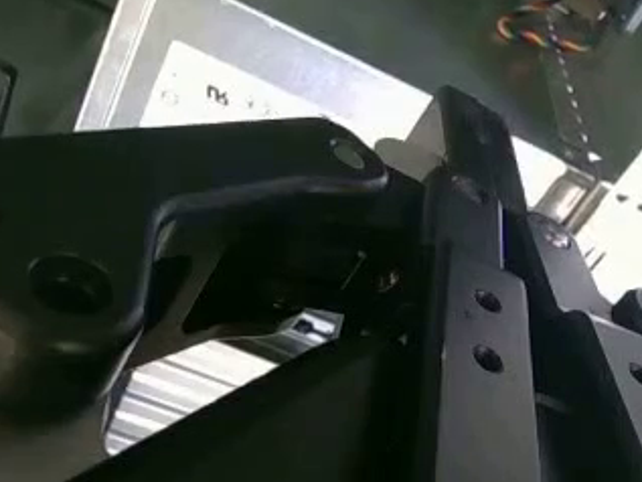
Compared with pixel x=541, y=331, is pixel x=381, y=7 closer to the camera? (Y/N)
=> N
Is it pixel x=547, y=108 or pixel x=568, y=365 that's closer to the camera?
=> pixel x=568, y=365
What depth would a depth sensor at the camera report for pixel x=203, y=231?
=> 0.093 metres
